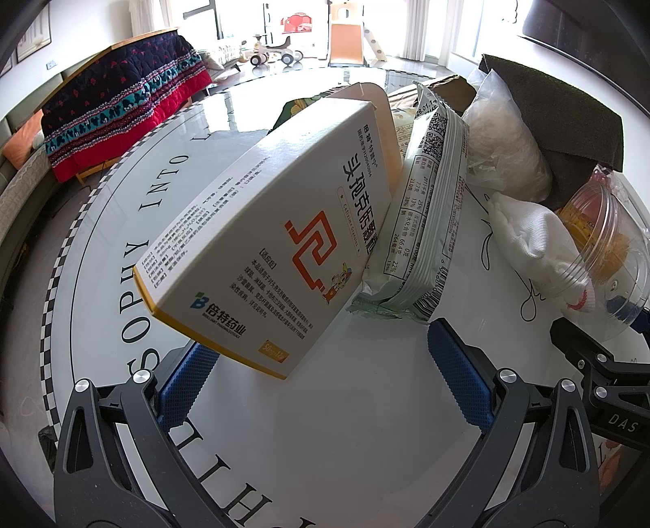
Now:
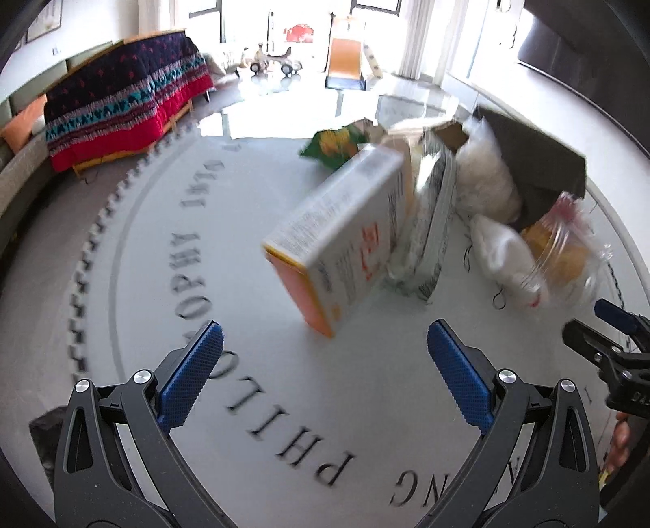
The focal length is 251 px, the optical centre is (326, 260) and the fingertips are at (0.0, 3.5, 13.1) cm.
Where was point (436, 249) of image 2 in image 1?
[438, 243]
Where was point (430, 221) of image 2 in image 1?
[428, 202]
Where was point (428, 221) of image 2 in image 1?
[425, 202]
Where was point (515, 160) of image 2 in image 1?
[538, 120]
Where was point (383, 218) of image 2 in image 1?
[342, 203]
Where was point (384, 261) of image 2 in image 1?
[356, 267]
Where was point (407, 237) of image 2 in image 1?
[393, 227]
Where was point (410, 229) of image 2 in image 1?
[397, 215]
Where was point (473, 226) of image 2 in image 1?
[492, 207]
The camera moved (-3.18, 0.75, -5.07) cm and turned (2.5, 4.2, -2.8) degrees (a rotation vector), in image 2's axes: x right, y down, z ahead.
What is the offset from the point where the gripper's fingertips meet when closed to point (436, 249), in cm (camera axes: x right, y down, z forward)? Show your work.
In image 1: (438, 243)
Lens distortion: too large to triangulate
Depth by eye: about 15.0 cm
Right of the camera: about 7.1 cm
Down from the camera: about -0.7 cm
Offset = (right, down, depth) - fingertips = (7.1, -0.7, 15.0) - (0.0, 3.5, 13.1) = (7.1, -4.2, 1.9) cm
If I closed now, would that point be between the fingertips? no
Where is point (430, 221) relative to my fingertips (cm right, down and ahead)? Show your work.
In image 1: (428, 202)
Lens distortion: too large to triangulate
Depth by eye: about 15.6 cm
Right of the camera: about 7.0 cm
Down from the camera: about -2.6 cm
Offset = (right, down, depth) - fingertips = (7.0, -2.6, 15.6) - (0.0, 3.5, 13.1) = (7.0, -6.1, 2.5) cm
If I closed now, would that point be between the fingertips? no
